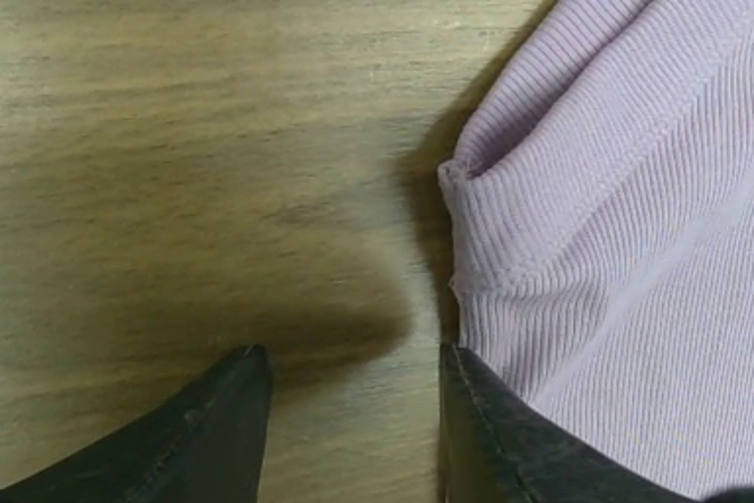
In order to be centred horizontally, the ribbed neckline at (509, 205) would have to be shifted to the left.
direction to move the ribbed neckline to reach the ribbed pink fabric at (723, 189), left or right: right
